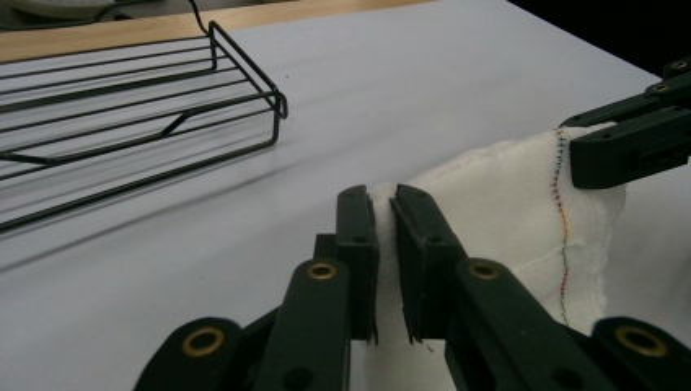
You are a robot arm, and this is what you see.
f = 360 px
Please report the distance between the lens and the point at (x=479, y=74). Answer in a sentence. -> The distance from the camera to the point at (x=479, y=74) is 38.7 centimeters.
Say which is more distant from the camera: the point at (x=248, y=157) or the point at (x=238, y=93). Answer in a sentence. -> Given the point at (x=248, y=157) and the point at (x=238, y=93), the farther one from the lens is the point at (x=238, y=93).
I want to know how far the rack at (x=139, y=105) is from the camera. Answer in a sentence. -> The estimated depth of the rack at (x=139, y=105) from the camera is 26.3 centimeters.
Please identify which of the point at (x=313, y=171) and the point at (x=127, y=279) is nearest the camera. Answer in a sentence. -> Between the point at (x=313, y=171) and the point at (x=127, y=279), the one more in the foreground is the point at (x=127, y=279).
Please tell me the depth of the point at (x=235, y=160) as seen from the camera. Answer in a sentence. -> Measured from the camera, the point at (x=235, y=160) is 24.1 centimeters away.
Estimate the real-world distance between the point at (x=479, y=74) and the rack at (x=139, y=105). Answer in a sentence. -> A string stretched from the point at (x=479, y=74) to the rack at (x=139, y=105) would measure 33.3 centimeters.
